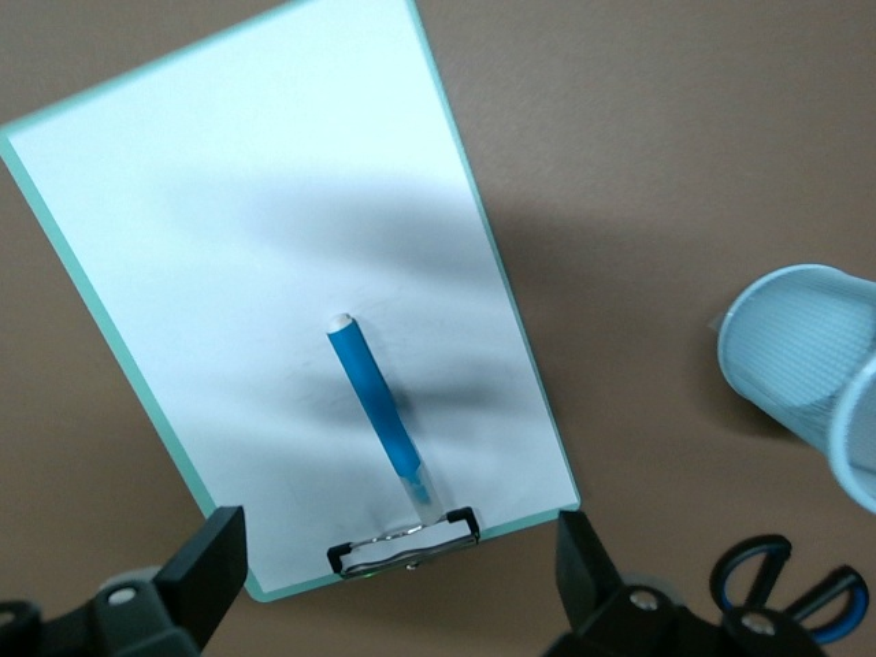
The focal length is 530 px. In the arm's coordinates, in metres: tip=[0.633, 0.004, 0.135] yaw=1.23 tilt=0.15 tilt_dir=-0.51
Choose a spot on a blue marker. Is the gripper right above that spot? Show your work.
Blue marker: at (345, 334)
Going straight down, the gripper lands at: (425, 374)
Error right in the picture ≈ -0.040 m
Error up in the picture ≈ 0.027 m
Picture right, in the arm's axes = (cos(yaw), sin(yaw)) = (cos(1.23), sin(1.23)) = (0.334, 0.942)
Picture up, in the arm's axes = (-sin(yaw), cos(yaw)) = (-0.942, 0.334)
Move = error right × picture right + error up × picture up = -0.040 × (0.334, 0.942) + 0.027 × (-0.942, 0.334) = (-0.039, -0.029) m
Target = tip + move = (0.633, 0.004) + (-0.039, -0.029) = (0.594, -0.025) m
Length of the move = √((-0.039)² + (-0.029)²) = 0.049 m
Lined up (within 0.02 m)? 0.049 ≥ 0.02, so no
